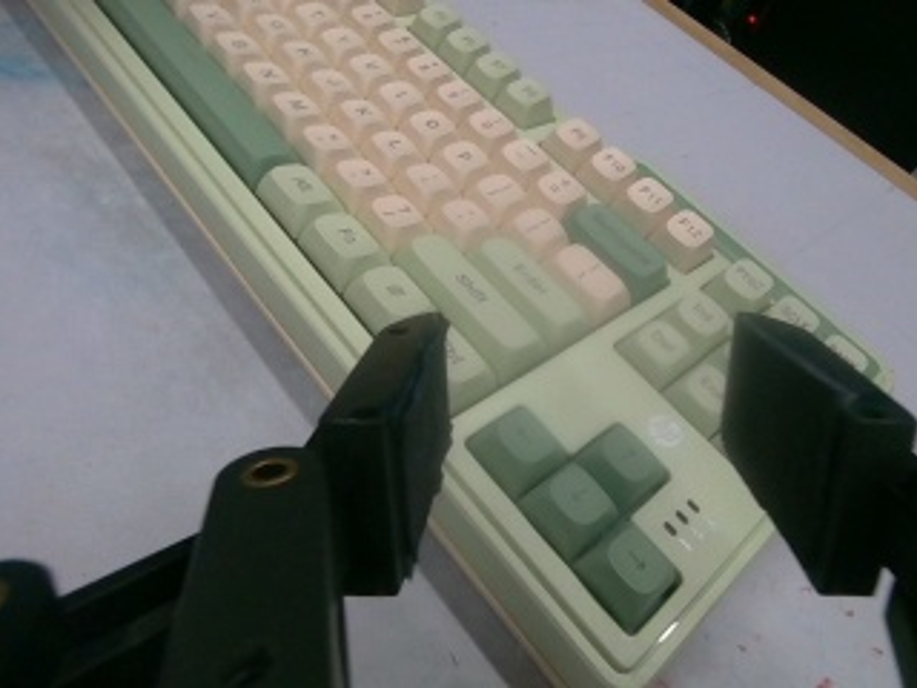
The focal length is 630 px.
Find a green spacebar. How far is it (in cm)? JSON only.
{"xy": [245, 136], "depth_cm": 18.7}
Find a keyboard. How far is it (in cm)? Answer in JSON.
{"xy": [388, 176], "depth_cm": 20.0}
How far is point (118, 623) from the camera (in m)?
0.06
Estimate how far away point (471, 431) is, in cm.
15.4
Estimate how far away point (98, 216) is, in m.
0.19
